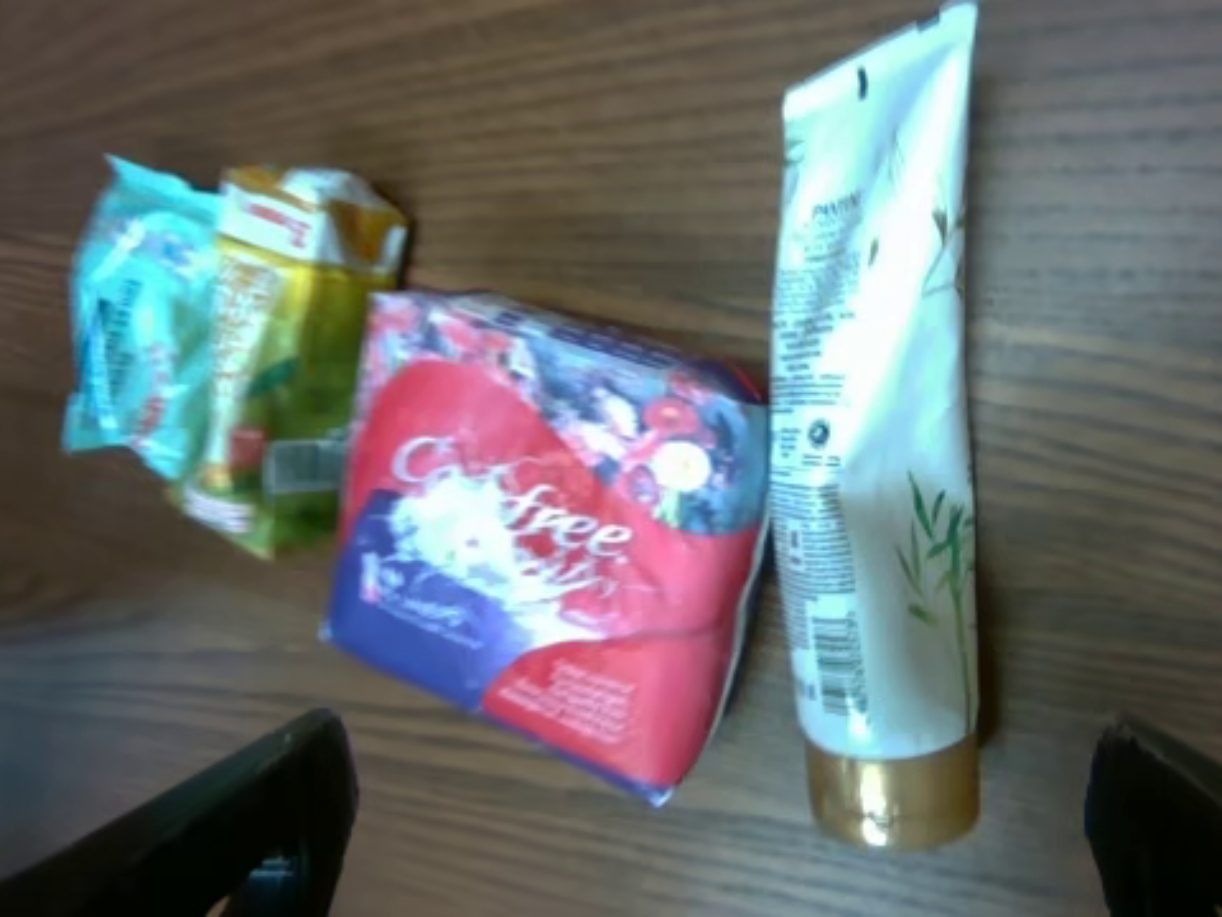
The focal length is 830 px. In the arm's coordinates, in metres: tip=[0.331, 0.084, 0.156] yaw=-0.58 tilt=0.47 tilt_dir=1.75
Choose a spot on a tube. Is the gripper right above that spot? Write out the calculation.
Tube: pixel (871, 449)
Spot straight below the gripper: (877, 552)
Gap right in the picture ≈ -0.003 m
Gap up in the picture ≈ 0.026 m
Picture right, in the arm's axes = (cos(yaw), sin(yaw)) = (cos(-0.58), sin(-0.58)) = (0.836, -0.548)
Picture up, in the arm's axes = (-sin(yaw), cos(yaw)) = (0.548, 0.836)
Move = gap right × picture right + gap up × picture up = -0.003 × (0.836, -0.548) + 0.026 × (0.548, 0.836) = (0.012, 0.023) m
Goal = tip + move = (0.331, 0.084) + (0.012, 0.023) = (0.343, 0.107) m
Length of the move = √(0.012² + 0.023²) = 0.026 m
Lined up (within 0.02 m)? 0.026 ≥ 0.02, so no
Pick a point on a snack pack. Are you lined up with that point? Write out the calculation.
Snack pack: pixel (551, 556)
Spot straight below the gripper: (877, 552)
Gap right in the picture ≈ -0.085 m
Gap up in the picture ≈ -0.004 m
Picture right, in the arm's axes = (cos(yaw), sin(yaw)) = (cos(-0.58), sin(-0.58)) = (0.836, -0.548)
Picture up, in the arm's axes = (-sin(yaw), cos(yaw)) = (0.548, 0.836)
Move = gap right × picture right + gap up × picture up = -0.085 × (0.836, -0.548) + (-0.004) × (0.548, 0.836) = (-0.073, 0.043) m
Goal = tip + move = (0.331, 0.084) + (-0.073, 0.043) = (0.258, 0.127) m
Length of the move = √((-0.073)² + 0.043²) = 0.085 m
Lined up (within 0.02 m)? 0.085 ≥ 0.02, so no
